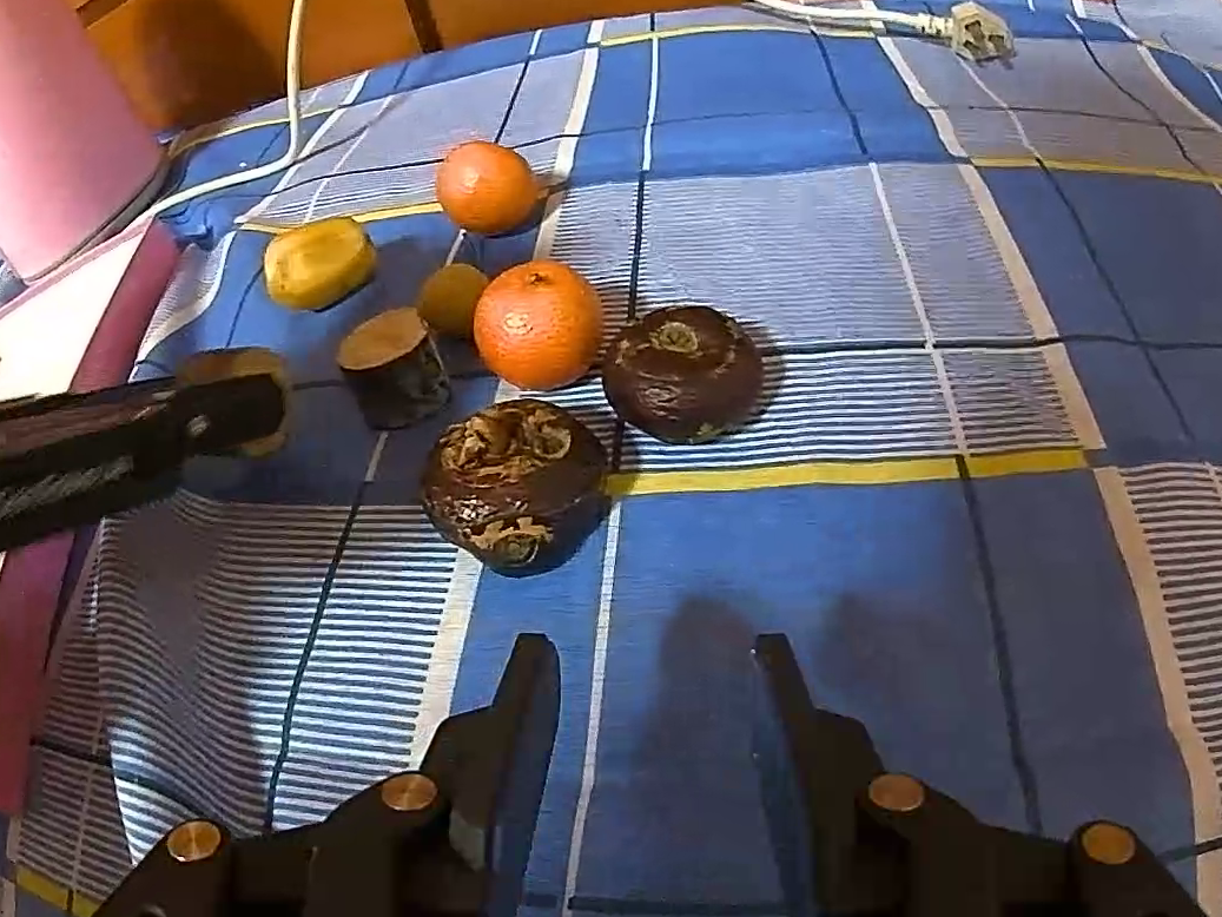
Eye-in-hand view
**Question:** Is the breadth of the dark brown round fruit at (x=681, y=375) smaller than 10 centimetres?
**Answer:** yes

